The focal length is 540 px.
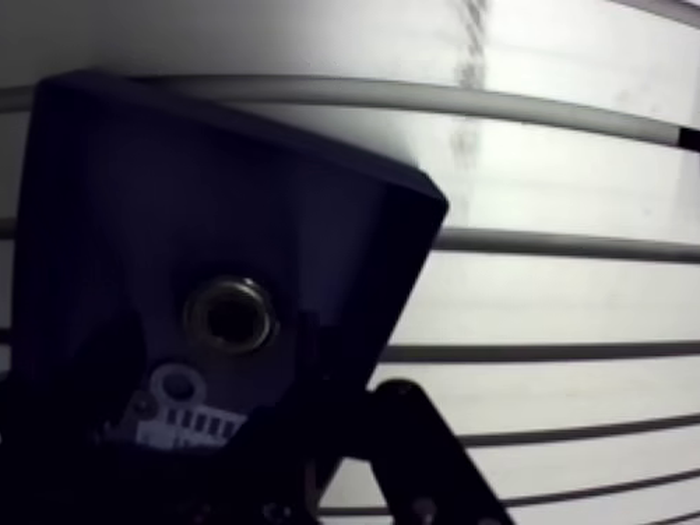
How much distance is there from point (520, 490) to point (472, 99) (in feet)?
0.658

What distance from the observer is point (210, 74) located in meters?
0.161

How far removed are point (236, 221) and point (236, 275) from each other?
0.019 meters

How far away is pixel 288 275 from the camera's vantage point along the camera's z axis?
0.616ft

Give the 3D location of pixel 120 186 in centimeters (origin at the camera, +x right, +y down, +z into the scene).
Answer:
(-7.8, -2.6, 16.9)

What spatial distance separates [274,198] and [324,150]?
3.0 centimetres

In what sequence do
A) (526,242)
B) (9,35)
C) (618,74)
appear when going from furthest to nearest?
(526,242)
(618,74)
(9,35)

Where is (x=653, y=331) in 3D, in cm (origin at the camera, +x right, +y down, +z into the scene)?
(14.2, 3.1, 22.0)

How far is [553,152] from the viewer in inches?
7.15

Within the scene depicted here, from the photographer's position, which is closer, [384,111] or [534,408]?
[384,111]

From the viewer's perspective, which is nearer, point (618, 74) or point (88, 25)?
point (88, 25)

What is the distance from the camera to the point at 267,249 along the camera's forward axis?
0.601 ft

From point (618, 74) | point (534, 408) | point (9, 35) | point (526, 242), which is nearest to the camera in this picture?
point (9, 35)

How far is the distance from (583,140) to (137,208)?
0.161 metres

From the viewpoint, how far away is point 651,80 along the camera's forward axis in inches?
6.73

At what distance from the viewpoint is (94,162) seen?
16.5 centimetres

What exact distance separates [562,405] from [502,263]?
0.284 feet

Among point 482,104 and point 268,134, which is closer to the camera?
point 268,134

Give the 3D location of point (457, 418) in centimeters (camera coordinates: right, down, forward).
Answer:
(4.9, 6.9, 23.0)

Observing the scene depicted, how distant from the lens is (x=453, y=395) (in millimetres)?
224

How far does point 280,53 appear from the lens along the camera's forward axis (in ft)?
0.524

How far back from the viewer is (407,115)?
0.172 metres

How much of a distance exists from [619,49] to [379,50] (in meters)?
0.090
